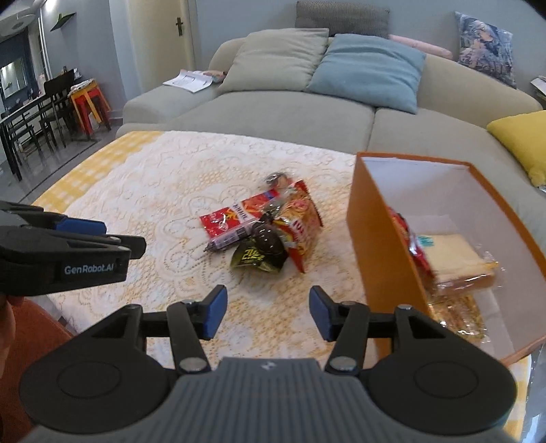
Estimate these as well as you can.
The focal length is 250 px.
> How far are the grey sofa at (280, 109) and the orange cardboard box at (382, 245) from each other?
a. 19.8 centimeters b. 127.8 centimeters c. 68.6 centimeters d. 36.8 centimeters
c.
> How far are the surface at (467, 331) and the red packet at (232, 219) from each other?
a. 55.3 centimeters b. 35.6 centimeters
b.
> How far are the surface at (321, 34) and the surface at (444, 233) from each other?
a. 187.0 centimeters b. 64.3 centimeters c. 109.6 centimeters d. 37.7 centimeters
c.
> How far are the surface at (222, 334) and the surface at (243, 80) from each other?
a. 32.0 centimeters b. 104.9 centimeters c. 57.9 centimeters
b.
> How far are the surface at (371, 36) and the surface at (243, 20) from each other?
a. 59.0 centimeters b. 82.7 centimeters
b.
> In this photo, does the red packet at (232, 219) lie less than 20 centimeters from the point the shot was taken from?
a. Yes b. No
b.
